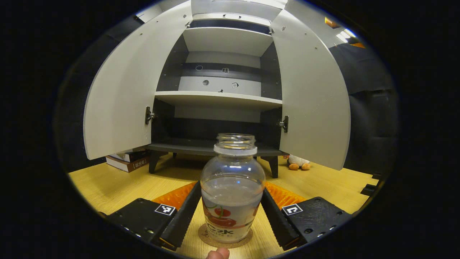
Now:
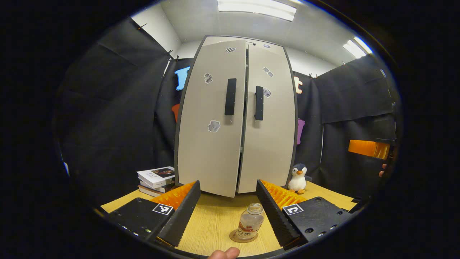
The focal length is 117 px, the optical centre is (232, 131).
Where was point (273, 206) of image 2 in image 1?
on the gripper
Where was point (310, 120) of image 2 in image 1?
hidden
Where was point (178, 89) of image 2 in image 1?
hidden
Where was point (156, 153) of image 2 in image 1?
hidden
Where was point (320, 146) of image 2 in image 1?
hidden
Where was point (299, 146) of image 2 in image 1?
hidden
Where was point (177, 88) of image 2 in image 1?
hidden
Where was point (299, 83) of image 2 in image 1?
hidden
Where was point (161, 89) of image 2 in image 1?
hidden
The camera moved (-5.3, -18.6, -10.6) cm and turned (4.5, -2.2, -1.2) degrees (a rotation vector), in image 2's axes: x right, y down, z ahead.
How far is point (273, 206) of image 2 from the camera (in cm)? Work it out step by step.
In image 1: it moves with the camera, so can't triangulate
Estimated depth ~ 8.2 cm
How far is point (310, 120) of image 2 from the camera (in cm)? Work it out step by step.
In image 1: hidden, so can't triangulate
Estimated depth ~ 99.9 cm
